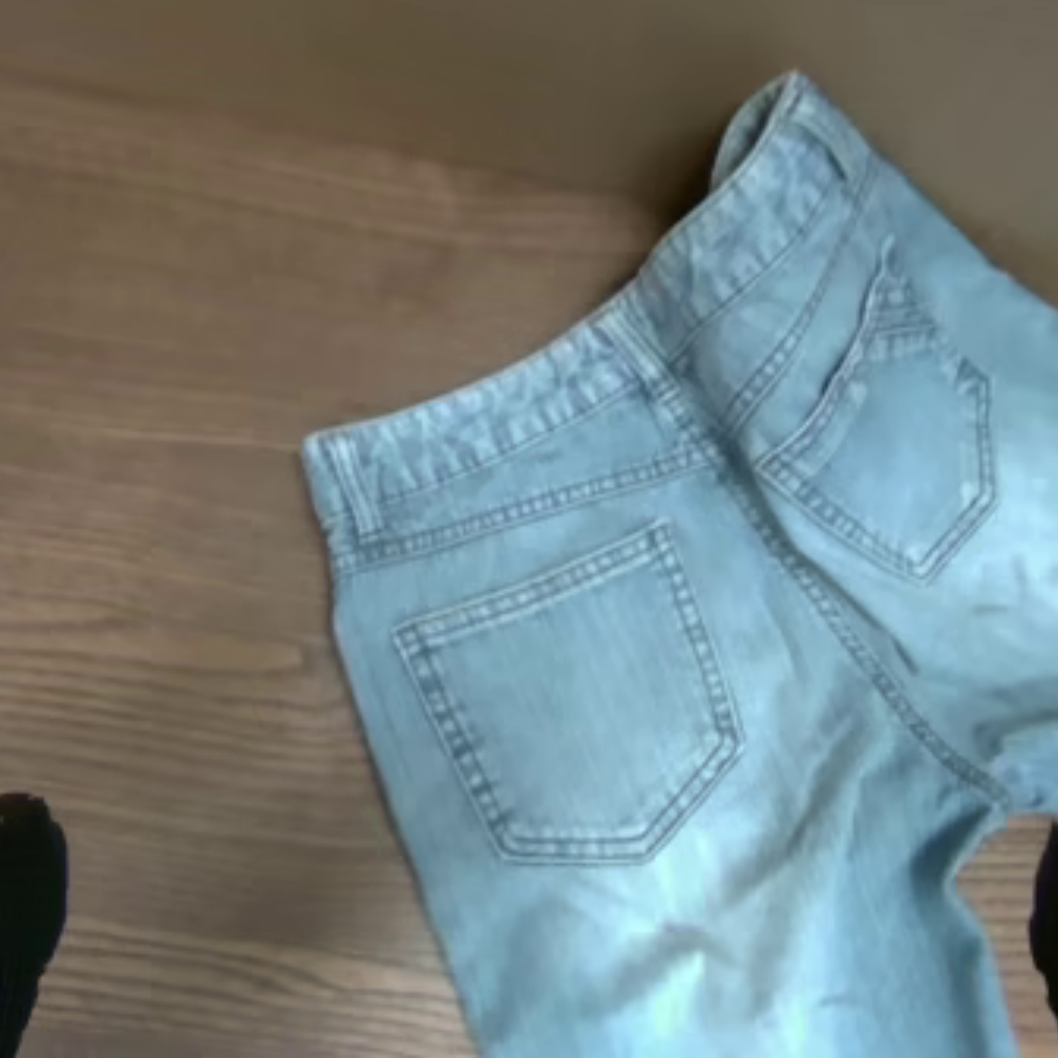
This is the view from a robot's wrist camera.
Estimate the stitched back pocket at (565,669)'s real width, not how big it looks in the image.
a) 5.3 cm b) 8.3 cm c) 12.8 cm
c
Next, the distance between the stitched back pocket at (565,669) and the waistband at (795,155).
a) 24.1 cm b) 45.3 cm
a
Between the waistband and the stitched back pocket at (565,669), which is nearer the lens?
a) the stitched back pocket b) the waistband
b
